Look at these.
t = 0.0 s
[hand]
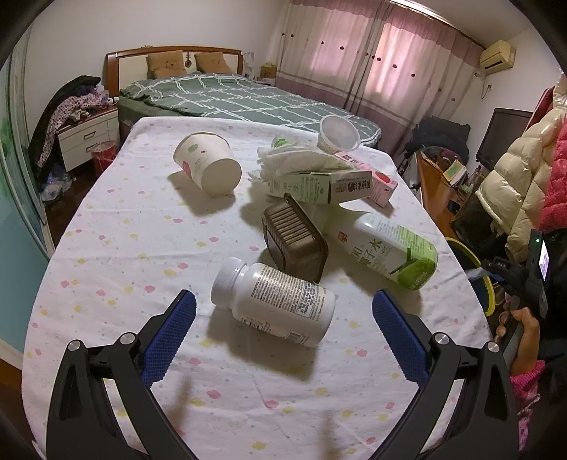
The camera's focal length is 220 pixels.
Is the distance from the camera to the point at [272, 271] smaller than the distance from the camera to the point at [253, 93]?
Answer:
yes
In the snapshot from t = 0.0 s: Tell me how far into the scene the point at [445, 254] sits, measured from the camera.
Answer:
30.9cm
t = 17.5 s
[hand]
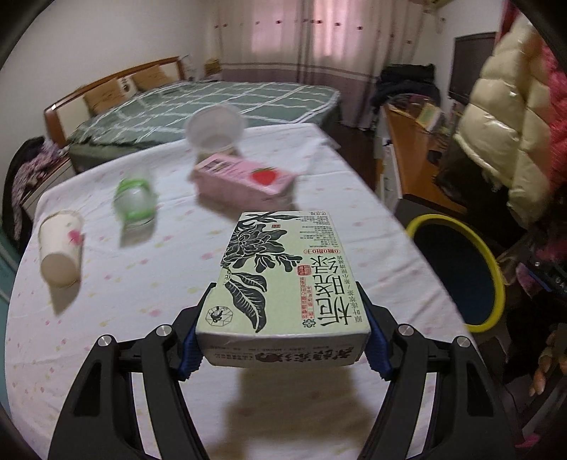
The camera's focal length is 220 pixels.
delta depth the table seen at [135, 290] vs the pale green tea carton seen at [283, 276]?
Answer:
7.1cm
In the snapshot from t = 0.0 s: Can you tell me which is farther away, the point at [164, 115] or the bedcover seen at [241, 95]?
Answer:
the bedcover seen at [241, 95]
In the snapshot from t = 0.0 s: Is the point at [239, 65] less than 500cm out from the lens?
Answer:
yes
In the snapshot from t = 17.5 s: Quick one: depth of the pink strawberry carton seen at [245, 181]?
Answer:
22.4cm
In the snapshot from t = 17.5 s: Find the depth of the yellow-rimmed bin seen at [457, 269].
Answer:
34.7cm
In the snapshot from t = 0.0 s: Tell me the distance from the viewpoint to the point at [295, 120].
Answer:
127.6cm
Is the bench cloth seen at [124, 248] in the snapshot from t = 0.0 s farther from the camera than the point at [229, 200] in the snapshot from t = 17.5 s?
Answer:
no
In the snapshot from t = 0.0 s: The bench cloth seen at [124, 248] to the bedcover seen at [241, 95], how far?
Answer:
190.4cm
